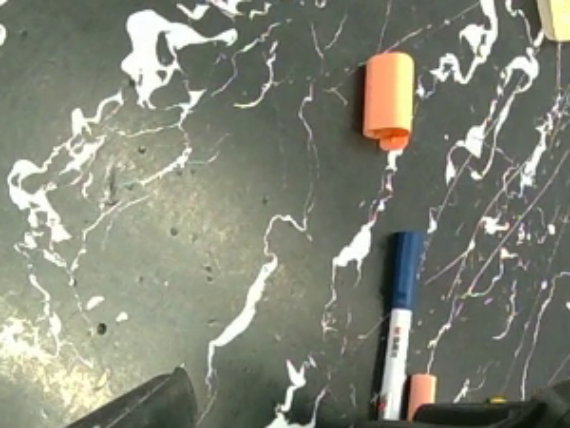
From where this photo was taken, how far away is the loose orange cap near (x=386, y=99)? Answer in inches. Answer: 14.2
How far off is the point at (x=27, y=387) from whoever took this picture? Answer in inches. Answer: 10.6
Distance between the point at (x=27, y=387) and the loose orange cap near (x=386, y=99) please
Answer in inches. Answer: 7.9
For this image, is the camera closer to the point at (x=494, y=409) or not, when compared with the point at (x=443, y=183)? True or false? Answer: True.
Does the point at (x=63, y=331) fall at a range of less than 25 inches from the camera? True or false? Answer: True.
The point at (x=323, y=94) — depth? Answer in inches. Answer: 14.3
